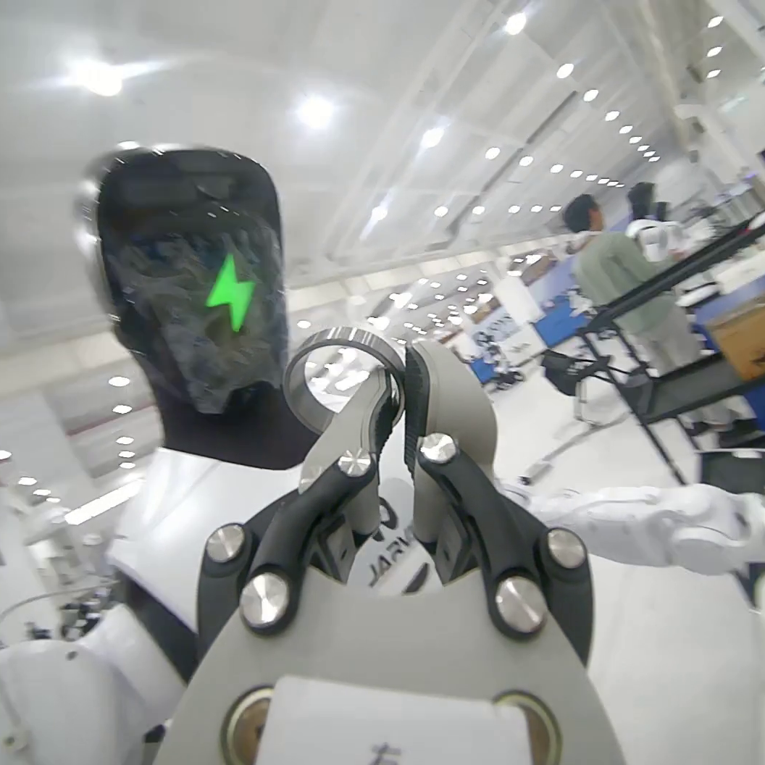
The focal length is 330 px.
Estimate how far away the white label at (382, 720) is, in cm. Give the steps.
Actual size ~ 3.5 cm
Edges: (266, 720), (524, 720)
Apparent size = 524 - 266 = 258 px
Depth = focal length * actual size / apparent size = 330 * 3.5 / 258 = 4.5 cm
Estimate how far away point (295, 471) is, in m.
0.311
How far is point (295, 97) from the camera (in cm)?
266.7
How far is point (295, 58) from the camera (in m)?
2.452
